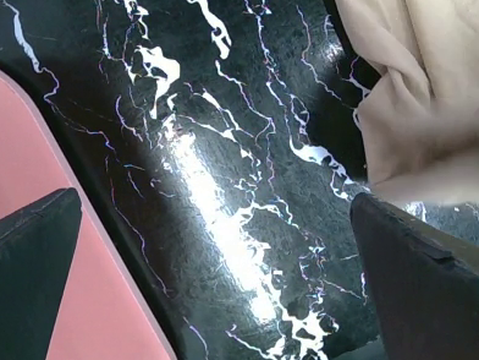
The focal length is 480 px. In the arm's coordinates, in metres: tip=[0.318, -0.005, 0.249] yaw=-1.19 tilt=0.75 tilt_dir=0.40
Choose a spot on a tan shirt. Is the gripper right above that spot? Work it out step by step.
Tan shirt: at (464, 27)
Spot straight below the gripper: (224, 130)
Gap right in the image: about 0.169 m
Gap up in the image: about 0.080 m
Image right, in the arm's axes = (cos(yaw), sin(yaw)) = (cos(-1.19), sin(-1.19)) = (0.372, -0.928)
Image up, in the arm's axes = (-sin(yaw), cos(yaw)) = (0.928, 0.372)
Move = gap right * image right + gap up * image up = 0.169 * (0.372, -0.928) + 0.080 * (0.928, 0.372) = (0.137, -0.127) m
Target = tip + move = (0.318, -0.005) + (0.137, -0.127) = (0.455, -0.132) m
Distance to move = sqrt(0.137^2 + (-0.127)^2) = 0.187 m
Lined up (within 0.02 m)? 0.187 >= 0.02, so no
